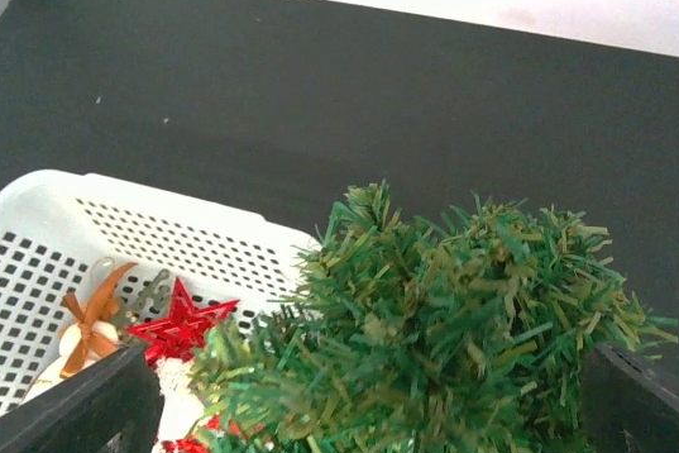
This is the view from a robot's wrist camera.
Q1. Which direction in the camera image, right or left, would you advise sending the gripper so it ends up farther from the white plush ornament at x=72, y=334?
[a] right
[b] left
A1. [a] right

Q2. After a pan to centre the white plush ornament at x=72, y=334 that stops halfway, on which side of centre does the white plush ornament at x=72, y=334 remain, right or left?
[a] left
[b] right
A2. [a] left

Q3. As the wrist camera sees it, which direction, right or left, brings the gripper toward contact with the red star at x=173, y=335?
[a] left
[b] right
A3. [a] left

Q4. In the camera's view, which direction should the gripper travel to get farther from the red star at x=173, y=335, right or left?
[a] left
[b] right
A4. [b] right

